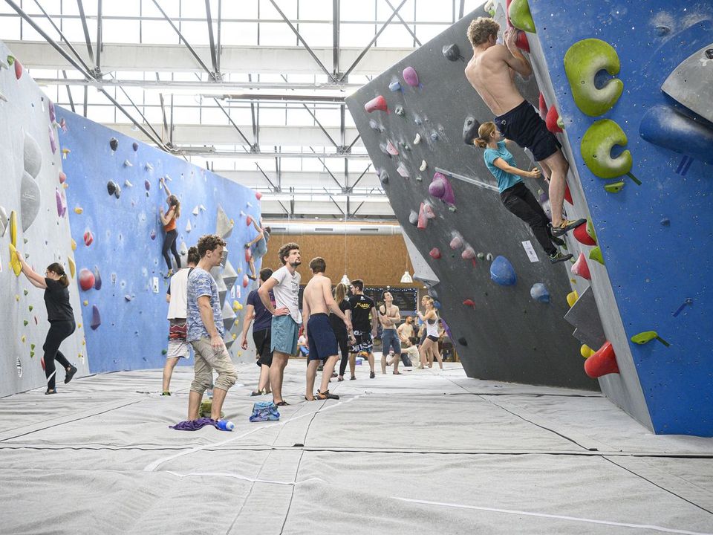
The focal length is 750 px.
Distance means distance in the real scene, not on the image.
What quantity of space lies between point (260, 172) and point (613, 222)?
16.7m

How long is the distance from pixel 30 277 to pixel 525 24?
16.7 ft

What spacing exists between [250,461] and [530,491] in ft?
4.41

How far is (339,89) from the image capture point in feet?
40.7

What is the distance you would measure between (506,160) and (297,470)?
10.3ft

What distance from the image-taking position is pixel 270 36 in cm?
1298

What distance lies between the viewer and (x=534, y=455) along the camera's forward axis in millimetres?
3684

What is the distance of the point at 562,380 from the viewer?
794 cm

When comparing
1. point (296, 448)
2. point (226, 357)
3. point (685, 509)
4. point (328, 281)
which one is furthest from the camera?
point (328, 281)

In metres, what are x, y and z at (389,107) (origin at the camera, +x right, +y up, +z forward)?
(0.34, 1.63, 7.63)

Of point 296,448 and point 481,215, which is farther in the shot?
point 481,215

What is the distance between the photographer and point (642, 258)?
4175 millimetres

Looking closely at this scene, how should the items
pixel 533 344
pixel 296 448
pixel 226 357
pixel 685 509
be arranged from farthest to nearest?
pixel 533 344 → pixel 226 357 → pixel 296 448 → pixel 685 509

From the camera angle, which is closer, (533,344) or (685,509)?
(685,509)

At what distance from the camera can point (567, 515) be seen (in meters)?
2.48

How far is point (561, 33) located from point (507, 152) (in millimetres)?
1483

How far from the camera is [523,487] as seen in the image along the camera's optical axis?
2.94 m

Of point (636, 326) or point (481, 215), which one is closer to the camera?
point (636, 326)

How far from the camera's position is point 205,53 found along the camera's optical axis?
12.6 m

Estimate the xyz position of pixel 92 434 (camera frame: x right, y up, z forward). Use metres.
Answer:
(-1.55, -0.98, 4.41)

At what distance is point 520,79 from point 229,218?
997 cm

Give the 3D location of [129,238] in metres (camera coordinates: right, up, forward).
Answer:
(-3.27, 0.41, 10.82)

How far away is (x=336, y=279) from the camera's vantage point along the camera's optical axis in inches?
890
